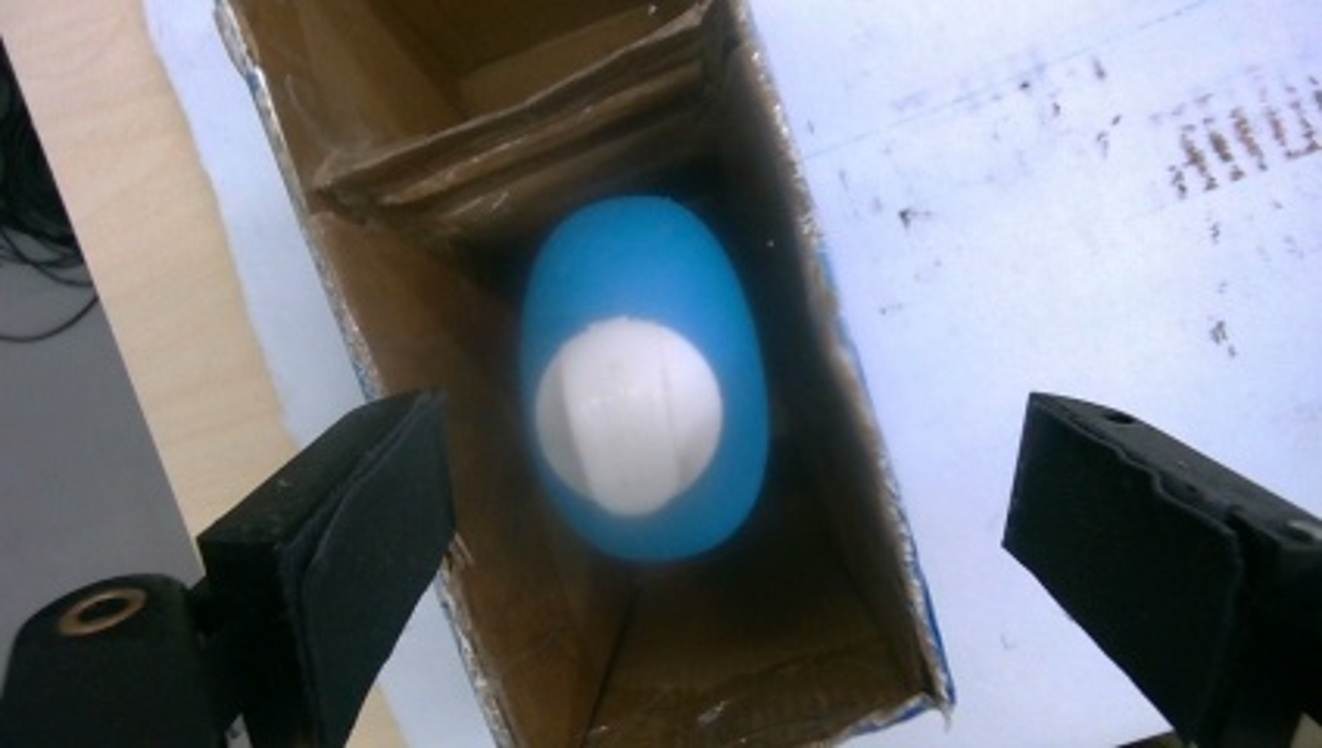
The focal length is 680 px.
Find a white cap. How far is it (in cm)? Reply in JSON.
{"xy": [631, 412], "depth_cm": 11.0}
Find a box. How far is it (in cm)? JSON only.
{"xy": [622, 662], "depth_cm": 23.0}
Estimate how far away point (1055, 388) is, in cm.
29.9
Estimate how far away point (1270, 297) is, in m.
0.291
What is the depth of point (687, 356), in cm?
11.5
